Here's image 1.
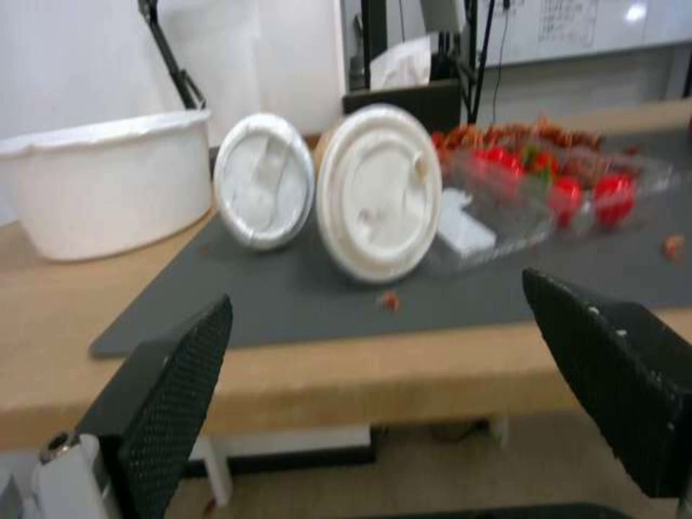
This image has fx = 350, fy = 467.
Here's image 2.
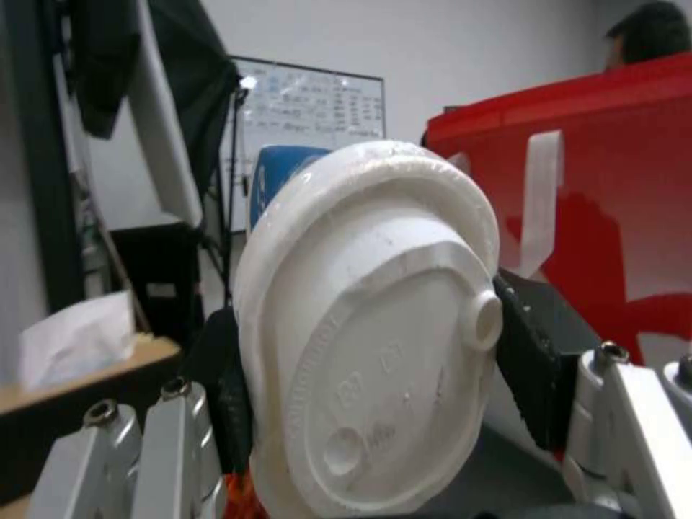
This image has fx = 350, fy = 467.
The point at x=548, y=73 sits 460.0 cm from the camera.
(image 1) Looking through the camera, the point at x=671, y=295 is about 19.4 cm away.
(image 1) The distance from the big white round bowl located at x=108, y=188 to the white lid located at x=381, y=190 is 27.1 cm.
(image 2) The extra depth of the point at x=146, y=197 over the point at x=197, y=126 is 128.3 cm.
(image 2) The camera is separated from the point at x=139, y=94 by 106.9 cm.
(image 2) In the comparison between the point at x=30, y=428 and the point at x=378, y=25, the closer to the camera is the point at x=30, y=428.
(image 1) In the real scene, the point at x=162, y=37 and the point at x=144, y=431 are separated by 73.5 cm, point to point.
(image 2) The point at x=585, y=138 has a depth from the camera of 28.7 cm.
